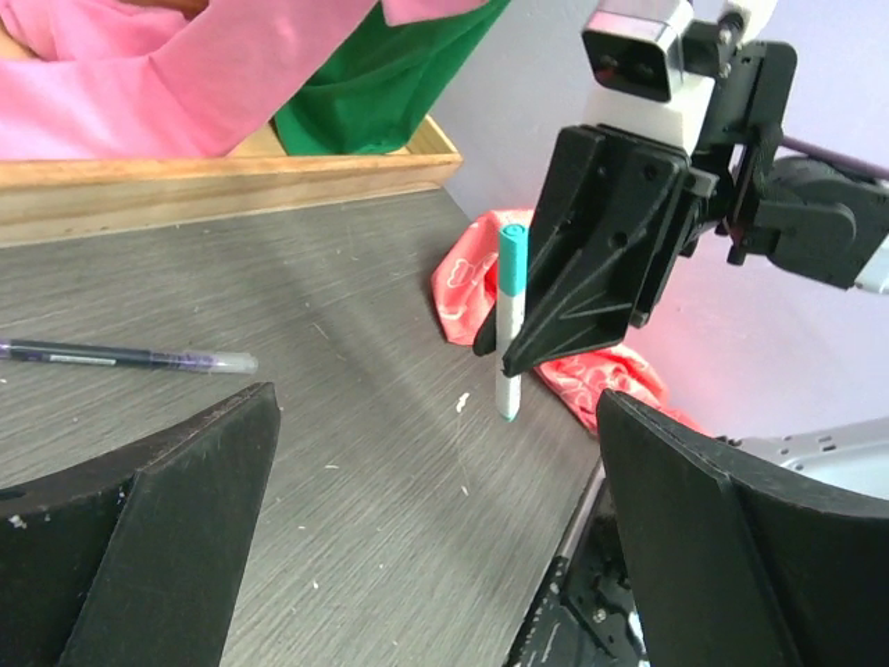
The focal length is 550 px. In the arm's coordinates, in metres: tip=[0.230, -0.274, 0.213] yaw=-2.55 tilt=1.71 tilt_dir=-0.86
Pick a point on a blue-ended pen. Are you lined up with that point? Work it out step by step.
Blue-ended pen: pixel (514, 235)
Going straight down, the gripper lands at: (167, 622)
Error right in the image ≈ 0.023 m
Error up in the image ≈ 0.090 m
Image right, in the arm's axes = (cos(yaw), sin(yaw)) = (cos(-2.55), sin(-2.55)) = (-0.830, -0.558)
Image up, in the arm's axes = (-sin(yaw), cos(yaw)) = (0.558, -0.830)
Move = error right × image right + error up × image up = 0.023 × (-0.830, -0.558) + 0.090 × (0.558, -0.830) = (0.031, -0.088) m
Target = tip + move = (0.230, -0.274) + (0.031, -0.088) = (0.261, -0.362) m
Distance to move = √(0.031² + (-0.088)²) = 0.093 m
Lined up (within 0.02 m)? 0.093 ≥ 0.02, so no
